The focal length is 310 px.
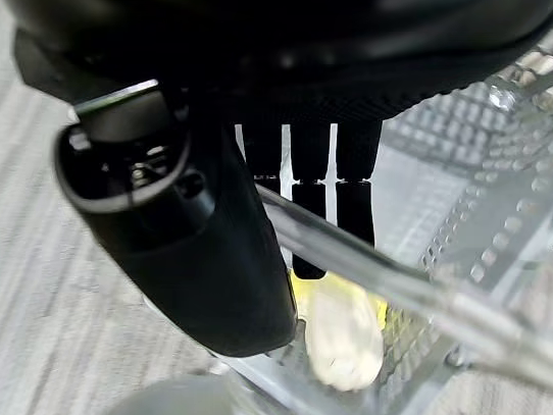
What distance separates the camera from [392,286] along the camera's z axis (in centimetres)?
14.2

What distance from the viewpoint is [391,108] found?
0.242 feet

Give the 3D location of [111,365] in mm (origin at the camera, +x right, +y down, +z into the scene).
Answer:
(-315, 304, 595)

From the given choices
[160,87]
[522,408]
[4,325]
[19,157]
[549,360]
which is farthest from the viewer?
[19,157]

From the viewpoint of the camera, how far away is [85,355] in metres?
0.602

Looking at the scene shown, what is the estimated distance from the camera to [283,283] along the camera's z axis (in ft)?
0.273

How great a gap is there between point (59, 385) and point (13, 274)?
248mm

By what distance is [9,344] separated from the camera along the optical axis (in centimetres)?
61.6

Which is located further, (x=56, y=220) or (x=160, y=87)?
(x=56, y=220)

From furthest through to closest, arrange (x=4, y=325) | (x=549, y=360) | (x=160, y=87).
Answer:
(x=4, y=325) > (x=549, y=360) > (x=160, y=87)

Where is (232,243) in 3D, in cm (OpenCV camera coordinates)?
(-0.9, 0.7, 6.2)

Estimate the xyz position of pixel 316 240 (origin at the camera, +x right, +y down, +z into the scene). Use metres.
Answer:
(0.015, 0.012, 0.114)

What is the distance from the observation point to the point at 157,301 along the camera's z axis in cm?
6.6

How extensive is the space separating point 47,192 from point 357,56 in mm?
834

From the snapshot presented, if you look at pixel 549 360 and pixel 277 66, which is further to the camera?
pixel 549 360

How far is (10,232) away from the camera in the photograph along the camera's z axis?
682 mm

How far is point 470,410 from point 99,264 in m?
0.774

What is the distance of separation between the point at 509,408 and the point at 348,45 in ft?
2.488

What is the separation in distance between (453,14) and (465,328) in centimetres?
16.8

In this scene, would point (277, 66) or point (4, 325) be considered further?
point (4, 325)

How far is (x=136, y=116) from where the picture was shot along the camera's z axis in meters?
0.051

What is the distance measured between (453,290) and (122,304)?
63.1cm

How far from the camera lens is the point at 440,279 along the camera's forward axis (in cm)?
16.3
